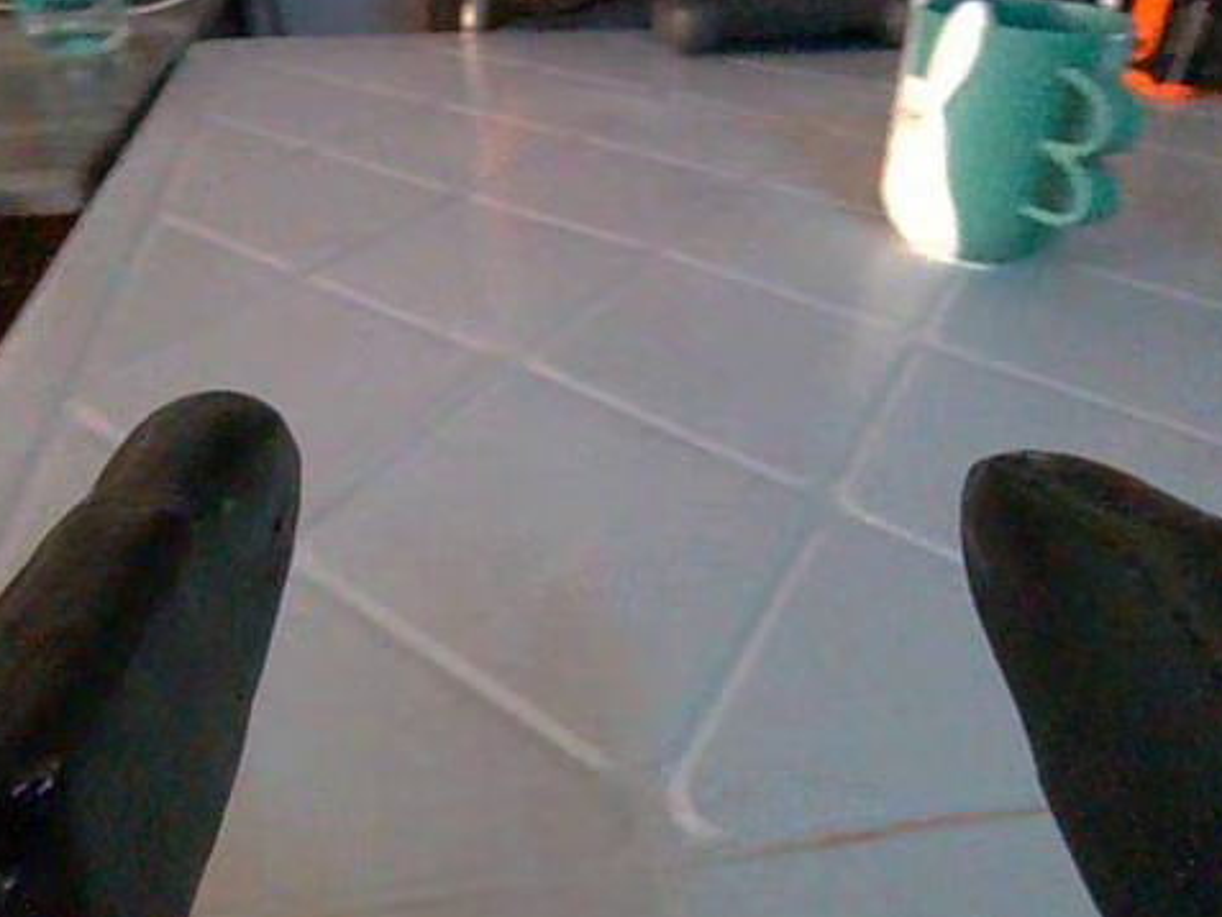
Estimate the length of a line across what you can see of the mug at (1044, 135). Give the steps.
True size ≈ 8.6 cm
Opposite edges: (890, 117), (1129, 146)
Size in the image = sqrt((1129 - 890)^2 + (146 - 117)^2) = 241 px
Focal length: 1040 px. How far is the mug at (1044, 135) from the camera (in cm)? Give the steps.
Distance from the camera = focal length * true size / size in the image = 1040 * 8.6 / 241 = 37.1 cm
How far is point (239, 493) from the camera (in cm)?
8.5
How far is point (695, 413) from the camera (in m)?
0.301
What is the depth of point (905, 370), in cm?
32.8
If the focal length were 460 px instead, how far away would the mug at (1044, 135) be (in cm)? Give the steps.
Distance from the camera = focal length * true size / size in the image = 460 * 8.6 / 241 = 16.4 cm
